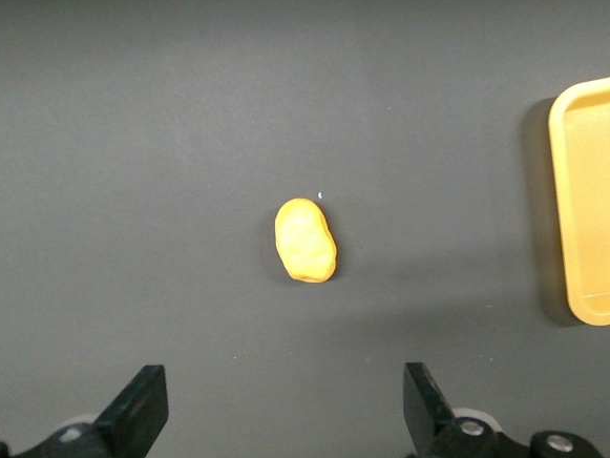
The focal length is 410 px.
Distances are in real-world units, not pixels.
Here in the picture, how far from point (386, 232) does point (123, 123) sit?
323 mm

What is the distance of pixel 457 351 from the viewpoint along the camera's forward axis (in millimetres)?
476

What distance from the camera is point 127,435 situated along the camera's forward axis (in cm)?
11.9

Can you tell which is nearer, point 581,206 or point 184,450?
point 581,206

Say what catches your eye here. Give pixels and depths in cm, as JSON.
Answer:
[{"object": "potato", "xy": [306, 242], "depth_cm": 41.6}]

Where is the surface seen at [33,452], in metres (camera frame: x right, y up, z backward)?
(-0.072, -0.059, -0.107)

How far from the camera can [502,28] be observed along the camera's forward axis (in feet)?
1.44

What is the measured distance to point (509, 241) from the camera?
460 mm

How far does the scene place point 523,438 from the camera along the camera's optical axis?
0.48m

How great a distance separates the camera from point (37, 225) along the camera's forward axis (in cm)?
47.7

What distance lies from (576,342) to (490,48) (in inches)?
13.91

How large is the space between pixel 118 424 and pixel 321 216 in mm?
330

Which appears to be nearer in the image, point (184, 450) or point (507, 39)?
point (507, 39)

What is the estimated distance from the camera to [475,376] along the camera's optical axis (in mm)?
478

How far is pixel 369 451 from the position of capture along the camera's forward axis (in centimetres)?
49.2

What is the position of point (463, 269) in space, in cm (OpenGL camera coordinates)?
(18.3, -4.7, -46.6)

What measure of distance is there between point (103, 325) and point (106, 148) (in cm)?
20.8
